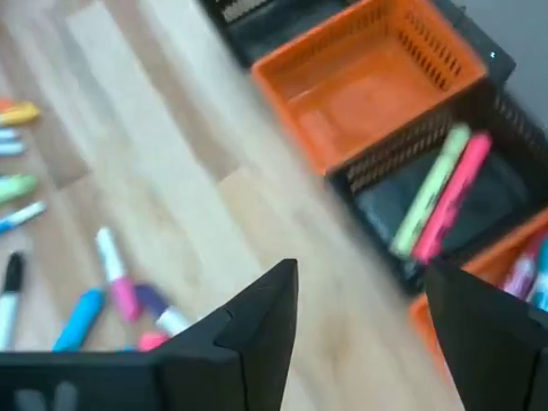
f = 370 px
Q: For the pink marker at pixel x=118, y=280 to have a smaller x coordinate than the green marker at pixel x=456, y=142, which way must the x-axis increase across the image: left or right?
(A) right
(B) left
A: A
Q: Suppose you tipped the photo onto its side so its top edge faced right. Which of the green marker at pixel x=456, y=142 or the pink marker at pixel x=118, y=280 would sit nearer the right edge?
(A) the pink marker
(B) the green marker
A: B
